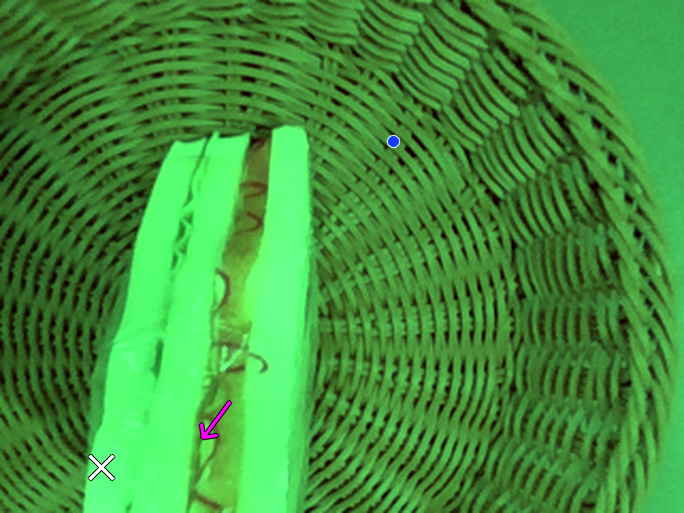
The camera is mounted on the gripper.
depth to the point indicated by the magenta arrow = 20 cm.
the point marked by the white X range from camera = 20 cm.
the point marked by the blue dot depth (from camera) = 28 cm.
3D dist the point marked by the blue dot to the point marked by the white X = 15 cm.
